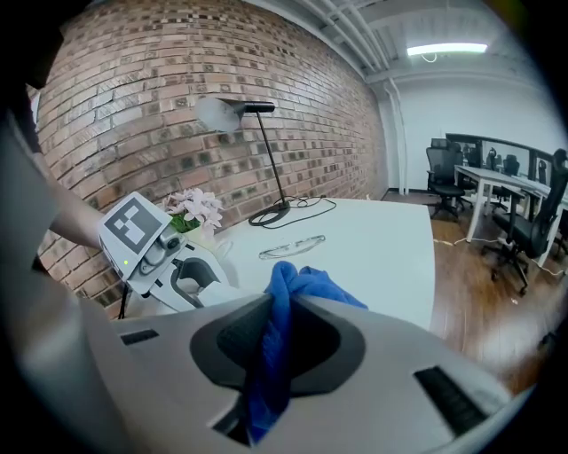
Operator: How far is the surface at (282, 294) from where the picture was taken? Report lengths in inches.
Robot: 4 in
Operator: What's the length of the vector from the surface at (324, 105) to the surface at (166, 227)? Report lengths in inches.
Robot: 49 in
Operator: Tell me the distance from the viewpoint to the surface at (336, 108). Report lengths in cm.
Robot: 92 cm
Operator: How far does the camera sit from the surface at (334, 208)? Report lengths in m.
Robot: 0.47 m
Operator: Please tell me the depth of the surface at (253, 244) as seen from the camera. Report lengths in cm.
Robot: 35 cm
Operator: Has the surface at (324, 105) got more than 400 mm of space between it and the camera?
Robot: yes
